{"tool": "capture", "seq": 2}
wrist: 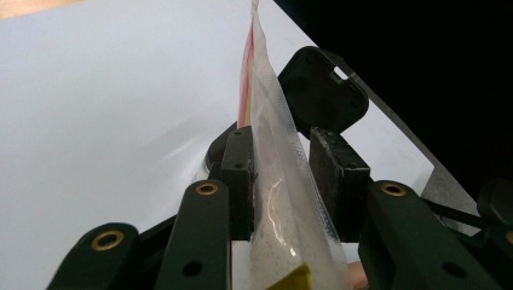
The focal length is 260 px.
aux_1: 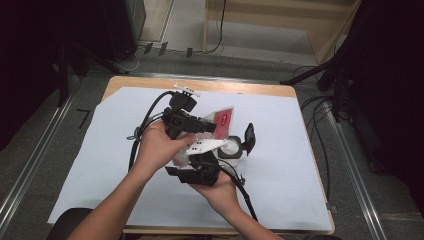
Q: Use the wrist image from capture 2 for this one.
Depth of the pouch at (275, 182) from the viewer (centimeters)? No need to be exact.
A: It's about 8 cm away.
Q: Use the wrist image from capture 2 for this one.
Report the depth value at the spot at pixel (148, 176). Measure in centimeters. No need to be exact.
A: The depth is 27 cm.
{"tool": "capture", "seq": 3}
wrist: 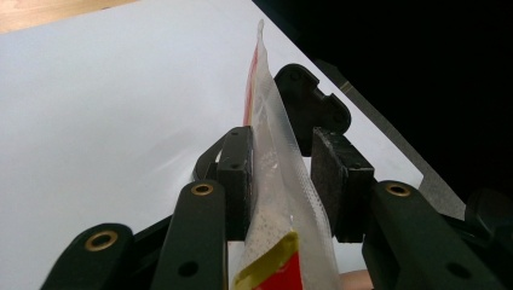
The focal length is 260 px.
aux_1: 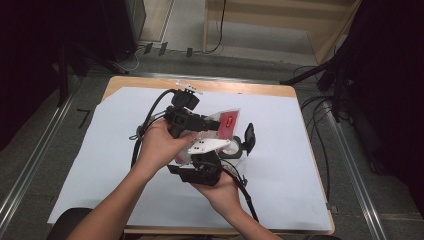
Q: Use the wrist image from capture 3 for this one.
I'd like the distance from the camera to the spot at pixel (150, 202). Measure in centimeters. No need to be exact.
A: 27 cm or so.
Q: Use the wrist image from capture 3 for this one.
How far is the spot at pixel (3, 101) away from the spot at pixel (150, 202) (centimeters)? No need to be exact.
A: roughly 17 cm
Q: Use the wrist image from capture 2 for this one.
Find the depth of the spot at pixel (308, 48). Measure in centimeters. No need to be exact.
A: Estimated at 20 cm.
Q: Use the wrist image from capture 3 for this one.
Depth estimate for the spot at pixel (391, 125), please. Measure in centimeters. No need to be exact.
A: It's roughly 135 cm from the lens.
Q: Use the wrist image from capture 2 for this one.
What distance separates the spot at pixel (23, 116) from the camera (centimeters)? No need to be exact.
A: Maybe 25 cm.
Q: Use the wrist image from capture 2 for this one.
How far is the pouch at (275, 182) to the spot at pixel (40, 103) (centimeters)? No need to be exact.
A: Roughly 29 cm in a straight line.
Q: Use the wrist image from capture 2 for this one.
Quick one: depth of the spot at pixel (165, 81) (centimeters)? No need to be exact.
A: The spot at pixel (165, 81) sits about 32 cm away.
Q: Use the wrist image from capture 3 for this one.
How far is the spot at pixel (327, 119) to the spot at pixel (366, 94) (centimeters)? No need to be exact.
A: It comes to 121 cm.
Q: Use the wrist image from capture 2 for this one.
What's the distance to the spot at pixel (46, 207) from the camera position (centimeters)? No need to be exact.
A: Roughly 23 cm.
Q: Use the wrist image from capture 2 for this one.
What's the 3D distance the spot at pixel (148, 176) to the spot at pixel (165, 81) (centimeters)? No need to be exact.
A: They're about 12 cm apart.
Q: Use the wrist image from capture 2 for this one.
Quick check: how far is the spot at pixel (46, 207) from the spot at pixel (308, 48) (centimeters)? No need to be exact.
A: Straight line: 26 cm.
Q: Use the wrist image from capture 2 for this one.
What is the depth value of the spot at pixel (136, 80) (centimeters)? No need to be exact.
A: 31 cm from the camera.
